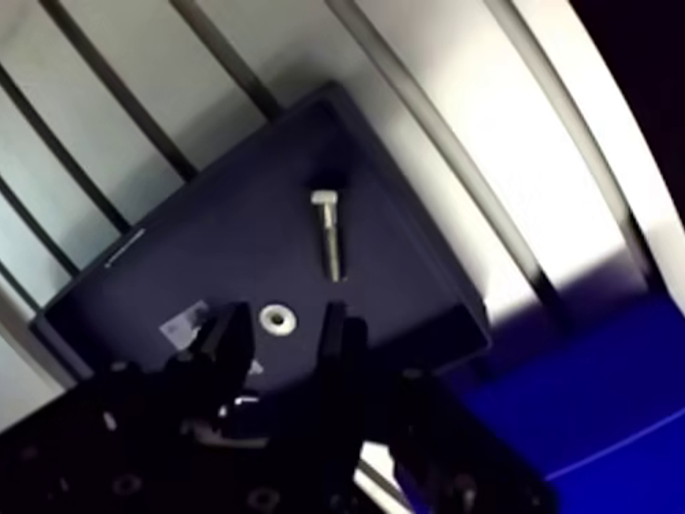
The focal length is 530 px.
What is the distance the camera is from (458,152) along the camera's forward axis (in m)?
0.216

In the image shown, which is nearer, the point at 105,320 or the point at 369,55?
the point at 369,55

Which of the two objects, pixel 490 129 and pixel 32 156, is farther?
pixel 32 156

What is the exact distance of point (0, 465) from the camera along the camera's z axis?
0.300 feet

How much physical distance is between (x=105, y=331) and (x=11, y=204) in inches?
3.62

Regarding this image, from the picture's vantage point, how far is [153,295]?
257mm

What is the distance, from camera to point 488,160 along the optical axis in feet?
0.687

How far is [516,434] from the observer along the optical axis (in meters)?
0.218

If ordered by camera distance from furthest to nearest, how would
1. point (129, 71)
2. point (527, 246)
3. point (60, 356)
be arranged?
point (60, 356)
point (527, 246)
point (129, 71)

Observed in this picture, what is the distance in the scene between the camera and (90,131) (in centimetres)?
22.6

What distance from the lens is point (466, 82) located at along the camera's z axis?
0.195 m

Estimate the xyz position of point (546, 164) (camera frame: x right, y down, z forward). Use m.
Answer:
(0.085, -0.039, 0.206)

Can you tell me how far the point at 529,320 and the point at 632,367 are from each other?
0.058 m

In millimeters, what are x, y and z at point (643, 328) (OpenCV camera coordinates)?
(139, 33, 213)

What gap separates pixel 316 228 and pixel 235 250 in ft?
0.132

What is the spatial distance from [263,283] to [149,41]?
0.123 meters

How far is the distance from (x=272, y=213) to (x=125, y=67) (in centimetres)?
9.6

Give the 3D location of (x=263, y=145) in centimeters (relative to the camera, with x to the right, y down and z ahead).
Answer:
(-3.3, -4.6, 21.2)

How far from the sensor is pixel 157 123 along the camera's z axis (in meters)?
0.227

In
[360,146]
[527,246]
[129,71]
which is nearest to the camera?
[360,146]

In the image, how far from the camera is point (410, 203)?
0.206 m

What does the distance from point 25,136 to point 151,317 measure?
0.391ft
